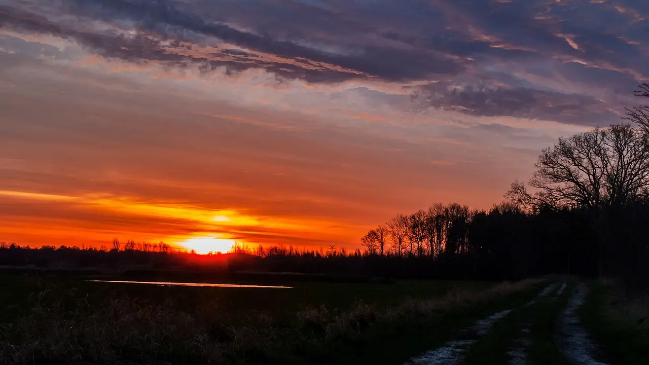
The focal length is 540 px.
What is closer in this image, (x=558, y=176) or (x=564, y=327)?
(x=564, y=327)

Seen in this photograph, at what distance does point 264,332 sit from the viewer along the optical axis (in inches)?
555

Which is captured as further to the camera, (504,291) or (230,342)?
(504,291)

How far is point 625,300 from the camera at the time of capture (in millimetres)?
26656

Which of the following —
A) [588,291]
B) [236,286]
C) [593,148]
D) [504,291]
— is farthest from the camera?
[236,286]

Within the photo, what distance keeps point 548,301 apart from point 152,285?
44.3 m

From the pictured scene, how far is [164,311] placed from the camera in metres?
13.8

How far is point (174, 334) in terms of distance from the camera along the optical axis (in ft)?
39.1

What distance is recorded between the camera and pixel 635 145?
50.4m

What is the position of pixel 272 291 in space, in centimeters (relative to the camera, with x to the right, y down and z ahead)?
(-534, 1118, 5553)

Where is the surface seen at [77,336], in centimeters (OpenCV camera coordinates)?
(-466, 291, 1021)

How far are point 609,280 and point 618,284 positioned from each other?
52.7 feet

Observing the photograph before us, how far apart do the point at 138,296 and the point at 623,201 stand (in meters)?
38.7

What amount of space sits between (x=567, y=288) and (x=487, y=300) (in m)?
26.7

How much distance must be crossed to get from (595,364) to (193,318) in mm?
9880

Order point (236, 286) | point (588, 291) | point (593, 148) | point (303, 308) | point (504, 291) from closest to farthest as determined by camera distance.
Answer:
point (303, 308) < point (504, 291) < point (588, 291) < point (593, 148) < point (236, 286)

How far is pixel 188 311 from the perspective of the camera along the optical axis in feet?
63.1

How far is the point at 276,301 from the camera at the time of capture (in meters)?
39.6

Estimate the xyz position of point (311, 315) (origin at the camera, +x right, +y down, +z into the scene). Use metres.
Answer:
(-0.44, 4.30, 17.52)

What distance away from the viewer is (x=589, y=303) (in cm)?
3297

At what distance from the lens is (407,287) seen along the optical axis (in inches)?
2808

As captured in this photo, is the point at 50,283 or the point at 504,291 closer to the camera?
the point at 50,283

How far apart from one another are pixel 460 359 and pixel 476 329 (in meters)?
6.31
